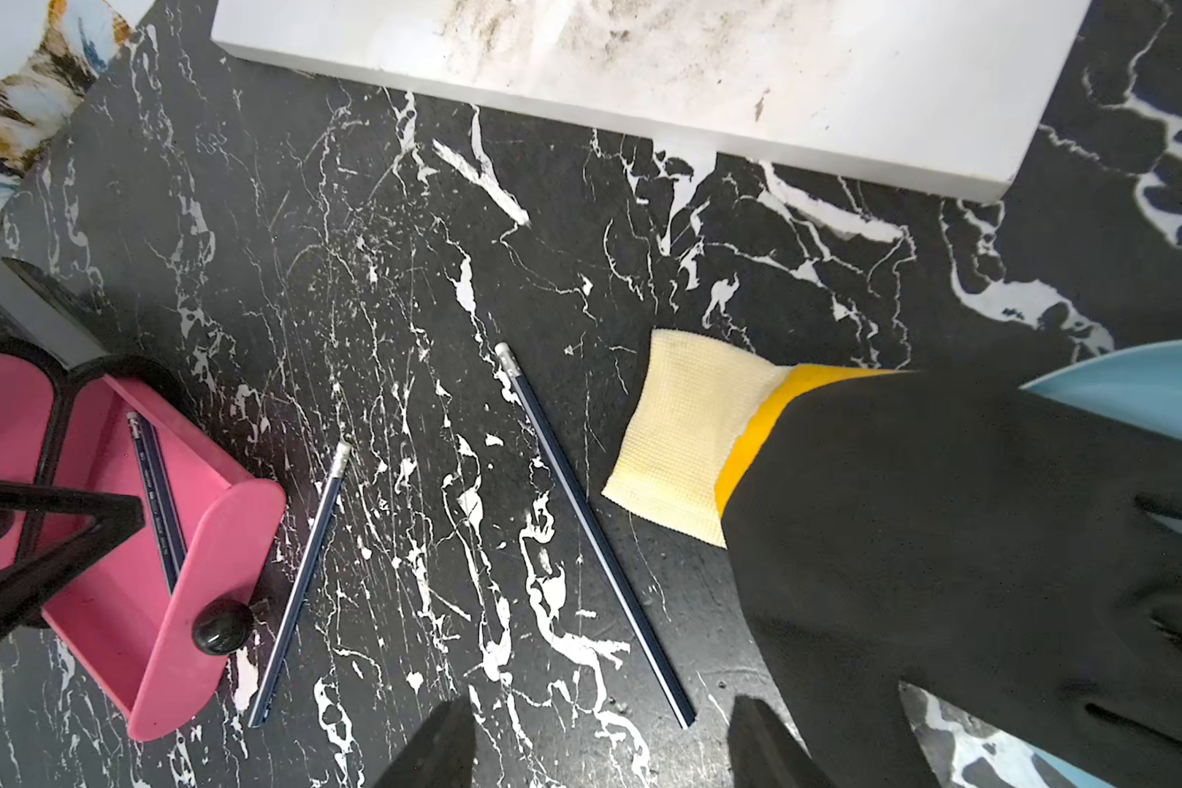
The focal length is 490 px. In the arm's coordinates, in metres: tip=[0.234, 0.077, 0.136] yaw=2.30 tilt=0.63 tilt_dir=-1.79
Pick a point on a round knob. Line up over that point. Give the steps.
Round knob: pixel (222, 629)
Going straight down, the gripper lands at: (721, 583)
Gap right in the picture ≈ -0.291 m
Gap up in the picture ≈ -0.048 m
Picture right, in the arm's axes = (cos(yaw), sin(yaw)) = (cos(2.30), sin(2.30)) = (-0.666, 0.746)
Picture up, in the arm's axes = (-sin(yaw), cos(yaw)) = (-0.746, -0.666)
Move = gap right × picture right + gap up × picture up = -0.291 × (-0.666, 0.746) + (-0.048) × (-0.746, -0.666) = (0.230, -0.185) m
Target = tip + move = (0.234, 0.077) + (0.230, -0.185) = (0.464, -0.108) m
Distance to move = √(0.230² + (-0.185)²) = 0.295 m
Lined up before the move (within 0.02 m)? 0.295 ≥ 0.02, so no
